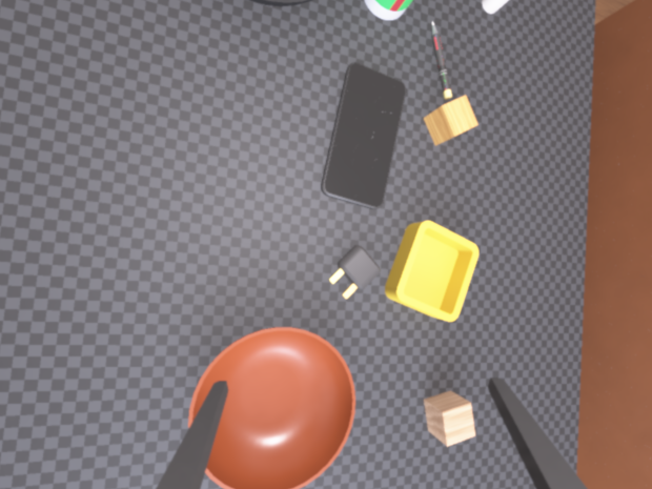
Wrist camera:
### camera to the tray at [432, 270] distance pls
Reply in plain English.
In camera coordinates, the tray at [432, 270] has a depth of 41.2 cm.

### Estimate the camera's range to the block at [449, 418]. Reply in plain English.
Along the camera's viewing axis, the block at [449, 418] is 37.3 cm out.

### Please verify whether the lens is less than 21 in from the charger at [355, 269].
yes

